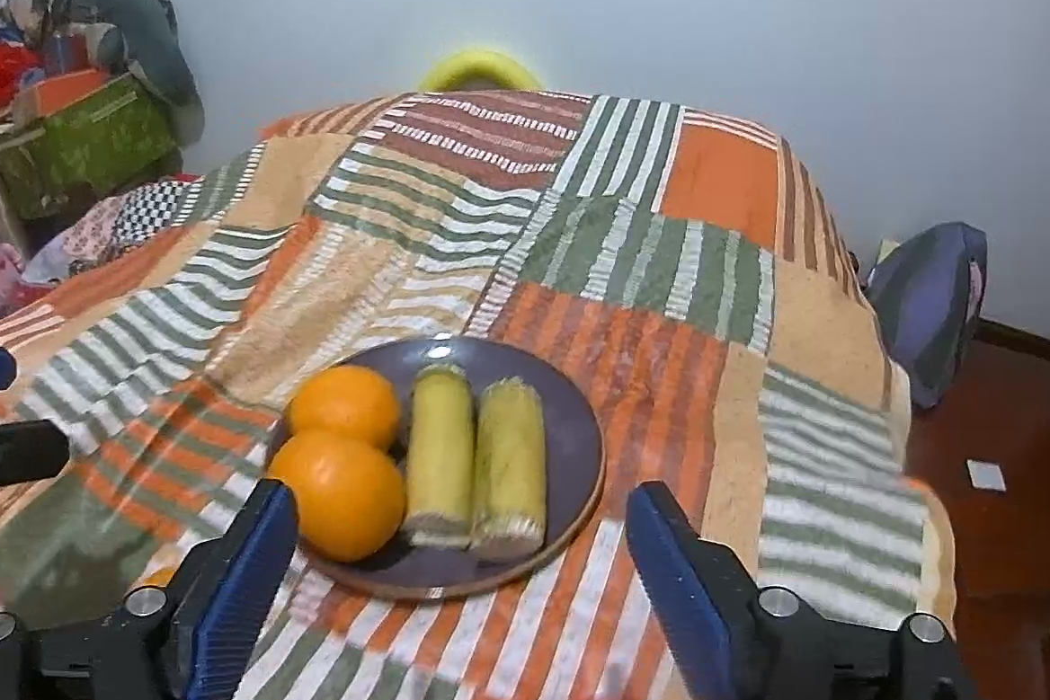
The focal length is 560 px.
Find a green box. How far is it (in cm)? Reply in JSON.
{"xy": [107, 137], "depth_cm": 122.4}
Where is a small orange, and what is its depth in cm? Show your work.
Location: (347, 400)
Edges: (295, 393), (400, 413)
Span in the image = sqrt((400 - 295)**2 + (413 - 393)**2) = 107 px
Real span ~ 6.1 cm
Depth = focal length * real span / span in the image = 560 * 6.1 / 107 = 31.9 cm
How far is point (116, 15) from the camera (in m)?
1.099
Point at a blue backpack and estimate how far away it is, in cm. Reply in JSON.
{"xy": [926, 290], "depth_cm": 92.1}
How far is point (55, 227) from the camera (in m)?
1.291
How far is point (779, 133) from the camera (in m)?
1.064
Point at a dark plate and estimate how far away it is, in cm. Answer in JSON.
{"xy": [402, 574], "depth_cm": 25.0}
